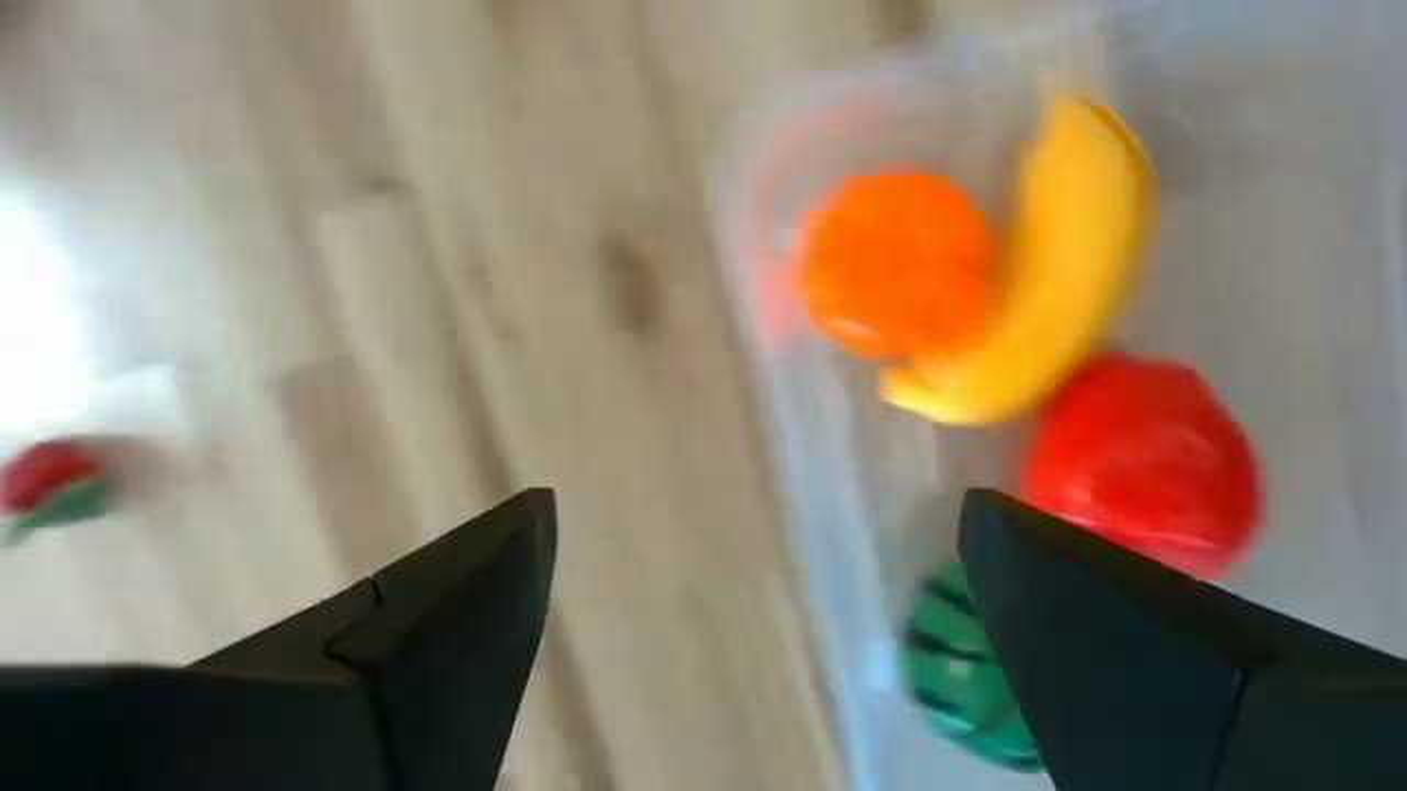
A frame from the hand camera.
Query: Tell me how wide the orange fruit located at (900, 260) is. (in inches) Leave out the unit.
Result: 2.0
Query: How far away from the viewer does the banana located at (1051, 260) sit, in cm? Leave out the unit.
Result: 17.8
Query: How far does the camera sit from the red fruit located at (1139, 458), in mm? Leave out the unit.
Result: 178
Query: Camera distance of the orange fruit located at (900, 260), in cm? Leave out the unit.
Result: 18.8
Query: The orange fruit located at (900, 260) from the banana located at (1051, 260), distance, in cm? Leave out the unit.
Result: 3.7
